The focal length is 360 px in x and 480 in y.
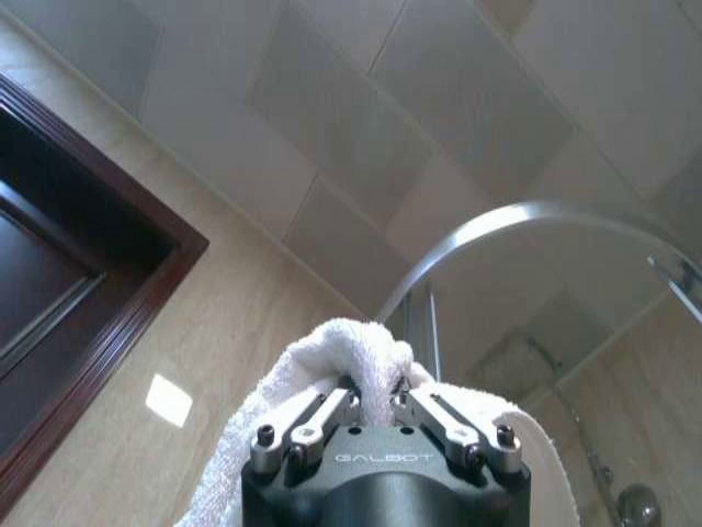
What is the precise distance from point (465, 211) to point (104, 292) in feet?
3.729

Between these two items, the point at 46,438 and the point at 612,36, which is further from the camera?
the point at 612,36

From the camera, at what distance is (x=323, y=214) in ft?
4.308

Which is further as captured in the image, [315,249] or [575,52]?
[315,249]

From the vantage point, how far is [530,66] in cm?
103.9

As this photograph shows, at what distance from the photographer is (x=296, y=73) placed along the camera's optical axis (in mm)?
1141

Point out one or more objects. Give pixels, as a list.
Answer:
- towel (329,356)

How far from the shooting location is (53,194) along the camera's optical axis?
107.0cm

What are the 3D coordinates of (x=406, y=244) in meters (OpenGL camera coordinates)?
(0.191, 0.068, -1.312)

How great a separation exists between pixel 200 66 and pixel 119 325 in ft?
2.237

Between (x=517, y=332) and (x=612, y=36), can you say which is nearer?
(x=612, y=36)

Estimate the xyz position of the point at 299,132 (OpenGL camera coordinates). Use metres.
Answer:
(-0.183, 0.347, -1.212)

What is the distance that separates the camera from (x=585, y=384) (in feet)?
4.495

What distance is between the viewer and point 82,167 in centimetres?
104.7

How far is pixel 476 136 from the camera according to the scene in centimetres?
113.4

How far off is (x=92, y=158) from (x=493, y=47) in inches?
47.92

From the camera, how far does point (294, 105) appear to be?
118.0 cm

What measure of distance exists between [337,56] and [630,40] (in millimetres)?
823
